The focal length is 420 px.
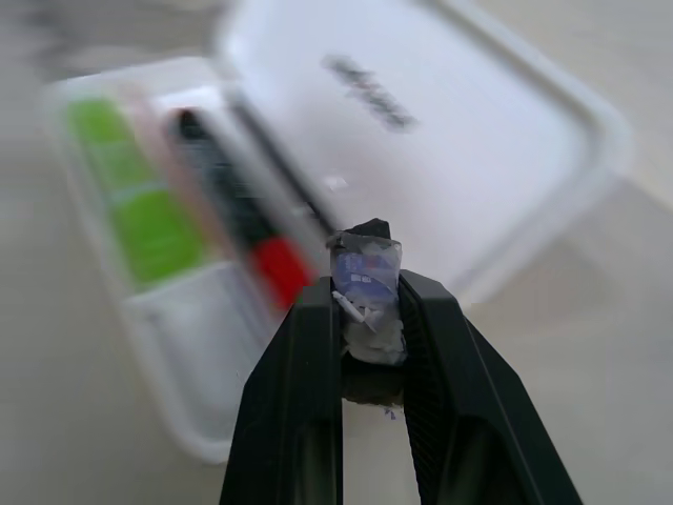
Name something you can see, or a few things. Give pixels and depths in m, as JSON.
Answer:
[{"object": "small crumpled scrap", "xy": [365, 285], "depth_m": 0.088}]

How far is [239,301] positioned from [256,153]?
0.088 metres

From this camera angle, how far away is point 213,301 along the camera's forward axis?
174 millimetres

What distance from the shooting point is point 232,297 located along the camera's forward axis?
0.176 meters

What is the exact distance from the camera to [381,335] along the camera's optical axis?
3.19 inches

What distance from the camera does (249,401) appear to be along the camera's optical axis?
64 mm

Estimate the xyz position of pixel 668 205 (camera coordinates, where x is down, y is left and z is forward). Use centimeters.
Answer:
(-2.5, -17.9, 21.8)

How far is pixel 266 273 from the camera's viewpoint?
17.7 cm

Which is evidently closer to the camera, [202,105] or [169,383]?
[169,383]

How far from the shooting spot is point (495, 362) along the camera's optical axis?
6.6 centimetres

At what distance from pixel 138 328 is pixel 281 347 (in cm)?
11.9

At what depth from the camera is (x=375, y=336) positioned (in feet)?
0.266

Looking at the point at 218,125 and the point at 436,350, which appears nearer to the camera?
the point at 436,350

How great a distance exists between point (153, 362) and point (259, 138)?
13.1cm

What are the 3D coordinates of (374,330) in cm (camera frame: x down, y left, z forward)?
(1.5, -0.9, 8.1)

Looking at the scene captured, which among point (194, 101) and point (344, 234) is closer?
point (344, 234)

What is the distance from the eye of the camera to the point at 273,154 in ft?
0.728

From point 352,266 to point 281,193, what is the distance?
121mm
